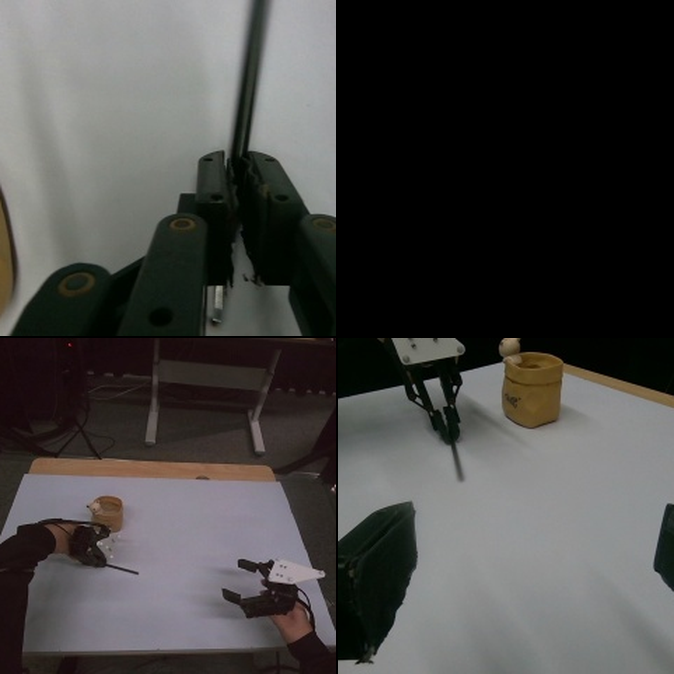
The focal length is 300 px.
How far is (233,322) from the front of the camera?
4.39 inches

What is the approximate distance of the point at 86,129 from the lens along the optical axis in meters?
0.12

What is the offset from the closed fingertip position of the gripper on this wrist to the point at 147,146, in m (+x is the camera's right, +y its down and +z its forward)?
(-0.031, -0.016, 0.003)

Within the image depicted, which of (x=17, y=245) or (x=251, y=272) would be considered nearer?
(x=251, y=272)

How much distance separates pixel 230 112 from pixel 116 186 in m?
0.05

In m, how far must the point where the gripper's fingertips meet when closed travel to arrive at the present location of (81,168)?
0.06

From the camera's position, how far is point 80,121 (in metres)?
0.12

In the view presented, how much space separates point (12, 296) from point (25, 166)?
0.06 meters

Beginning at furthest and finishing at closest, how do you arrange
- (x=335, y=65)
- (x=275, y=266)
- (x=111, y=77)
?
(x=111, y=77) → (x=335, y=65) → (x=275, y=266)

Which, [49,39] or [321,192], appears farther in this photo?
[49,39]

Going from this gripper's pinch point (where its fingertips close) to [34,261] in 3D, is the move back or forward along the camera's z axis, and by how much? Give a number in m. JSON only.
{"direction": "forward", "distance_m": 0.020}

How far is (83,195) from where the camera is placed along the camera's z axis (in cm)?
12.2

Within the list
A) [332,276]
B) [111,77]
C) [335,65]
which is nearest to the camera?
[332,276]

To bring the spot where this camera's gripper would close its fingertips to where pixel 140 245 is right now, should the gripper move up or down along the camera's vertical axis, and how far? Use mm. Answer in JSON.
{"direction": "down", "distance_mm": 22}

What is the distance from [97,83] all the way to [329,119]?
84 millimetres

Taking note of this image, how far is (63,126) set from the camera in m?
0.12

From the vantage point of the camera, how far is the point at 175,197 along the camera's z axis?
4.45 inches

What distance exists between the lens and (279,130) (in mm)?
101

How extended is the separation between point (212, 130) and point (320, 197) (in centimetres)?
4.4

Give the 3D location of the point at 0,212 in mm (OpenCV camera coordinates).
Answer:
(-65, 17, 127)

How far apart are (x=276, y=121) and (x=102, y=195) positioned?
0.07 meters

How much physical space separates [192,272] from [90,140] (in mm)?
78

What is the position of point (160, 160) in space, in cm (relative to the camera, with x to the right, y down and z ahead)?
(-0.3, -0.3, 11.3)

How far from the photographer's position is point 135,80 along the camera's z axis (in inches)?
4.44

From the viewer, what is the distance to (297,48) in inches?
3.82

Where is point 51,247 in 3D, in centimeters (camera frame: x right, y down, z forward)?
(-4.6, 3.2, 12.8)

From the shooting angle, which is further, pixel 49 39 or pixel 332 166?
pixel 49 39
